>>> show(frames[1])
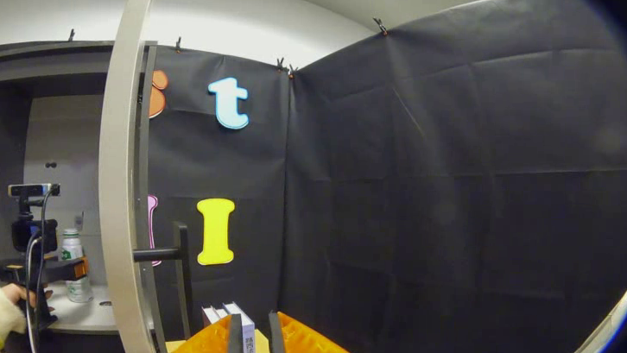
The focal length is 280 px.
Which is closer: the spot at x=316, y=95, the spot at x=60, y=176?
the spot at x=60, y=176

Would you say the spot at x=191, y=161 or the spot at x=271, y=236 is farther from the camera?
the spot at x=271, y=236

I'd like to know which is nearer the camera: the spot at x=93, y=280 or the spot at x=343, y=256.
the spot at x=93, y=280

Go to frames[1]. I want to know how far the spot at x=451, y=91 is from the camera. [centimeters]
66.5 cm

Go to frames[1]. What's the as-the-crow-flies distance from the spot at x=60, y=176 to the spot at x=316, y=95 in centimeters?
92.5 cm

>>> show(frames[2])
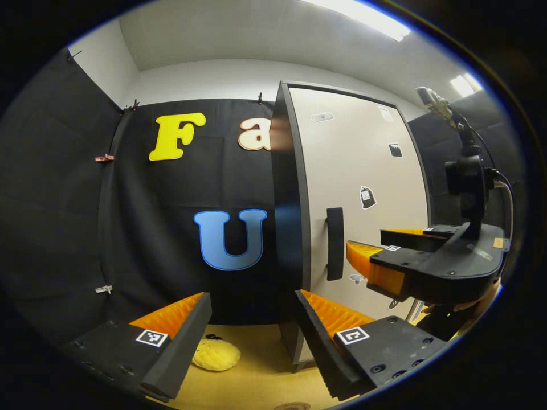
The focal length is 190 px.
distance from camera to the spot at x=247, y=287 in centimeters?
73.1 cm

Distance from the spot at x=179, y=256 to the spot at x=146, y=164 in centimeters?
52.0 cm

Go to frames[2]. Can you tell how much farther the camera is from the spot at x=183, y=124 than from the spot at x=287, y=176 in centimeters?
35.6 cm

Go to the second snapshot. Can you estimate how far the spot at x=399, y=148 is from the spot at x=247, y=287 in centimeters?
81.5 cm

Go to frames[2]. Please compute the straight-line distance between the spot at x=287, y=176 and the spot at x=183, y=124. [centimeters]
72.6 cm

